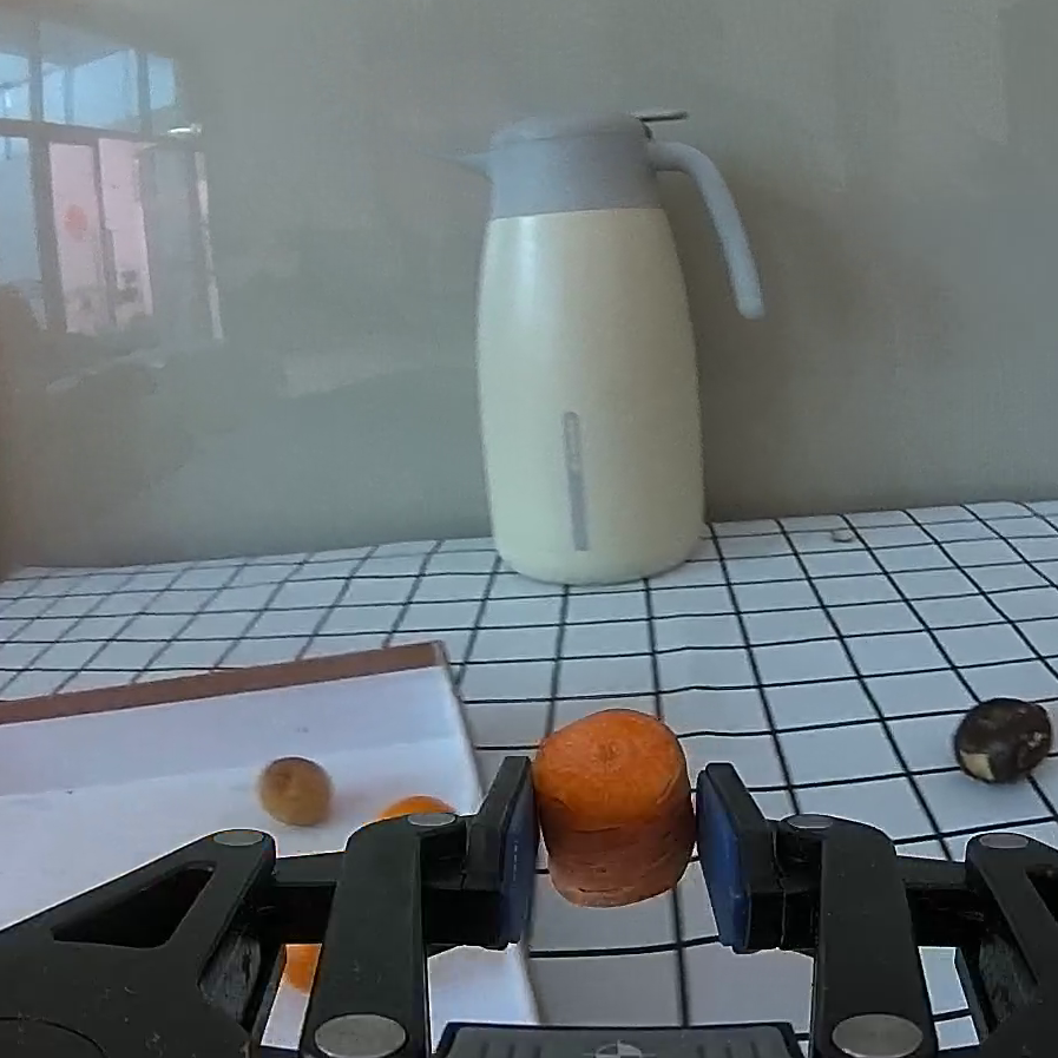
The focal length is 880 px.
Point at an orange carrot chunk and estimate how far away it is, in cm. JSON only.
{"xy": [613, 795], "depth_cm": 13.6}
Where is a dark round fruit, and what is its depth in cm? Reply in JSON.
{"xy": [1003, 741], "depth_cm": 29.7}
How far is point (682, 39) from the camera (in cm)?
51.5
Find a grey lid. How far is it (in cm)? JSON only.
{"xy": [572, 171], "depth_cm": 44.5}
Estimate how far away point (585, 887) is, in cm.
13.9
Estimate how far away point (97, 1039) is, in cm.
5.3
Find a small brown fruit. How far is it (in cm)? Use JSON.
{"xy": [294, 792], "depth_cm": 29.6}
